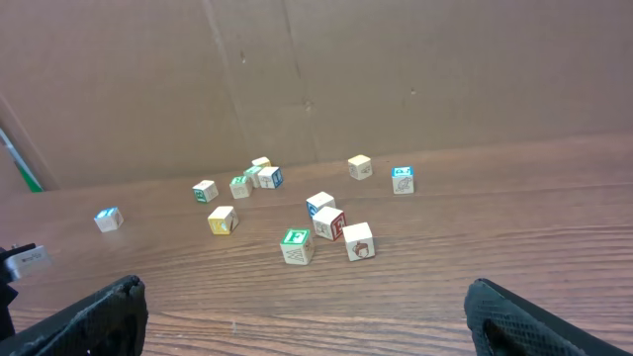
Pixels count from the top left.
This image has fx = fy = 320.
[request] Which has the lower depth value, the surface at x=24, y=205 or the surface at x=286, y=285?
[reply] The surface at x=286, y=285
[request] Give the depth of the surface at x=506, y=18 relative to the camera.
[reply] Approx. 486 mm
[request] What is the true 3D distance from the surface at x=440, y=303 to the green-framed cube seen at x=295, y=246?
[reply] Approx. 165 mm
[request] Work out how far the surface at x=440, y=303 is from the camera's viewpoint.
[reply] Approx. 300 mm
[request] Between the surface at x=140, y=173 and the green-framed cube seen at x=295, y=246, which is further from where the shot was taken?
[reply] The surface at x=140, y=173
[request] What's the range from the camera to the surface at x=584, y=207?
[reply] Approx. 376 mm
[request] What's the z-distance of the surface at x=326, y=252 from the camera?
[reply] Approx. 398 mm
